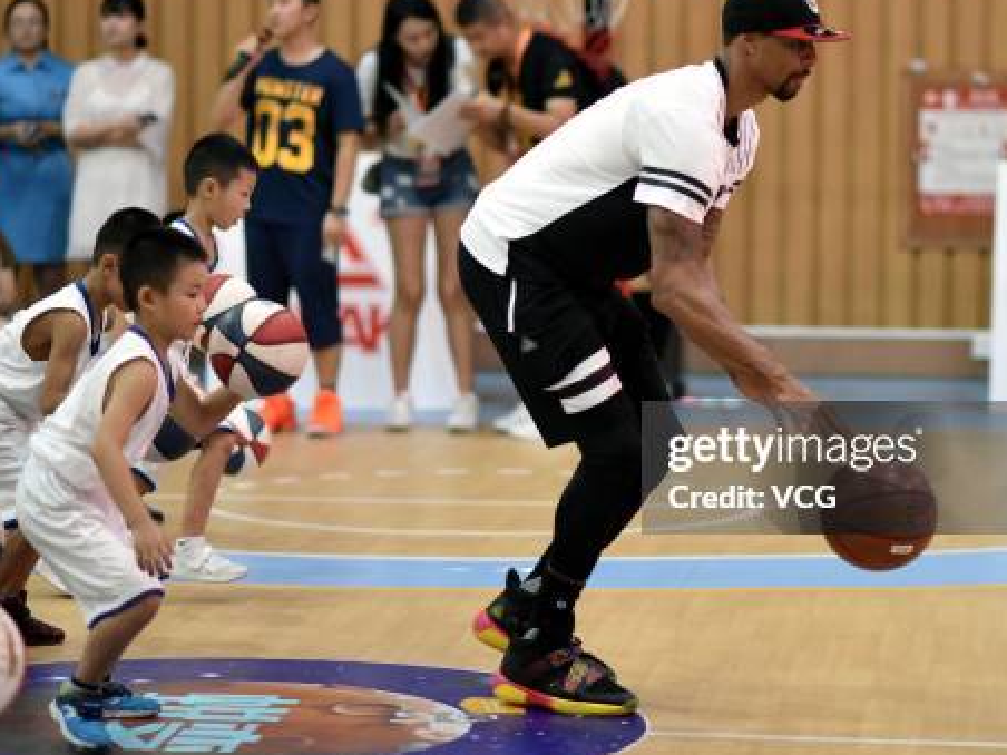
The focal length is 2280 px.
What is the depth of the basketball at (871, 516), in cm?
604.7
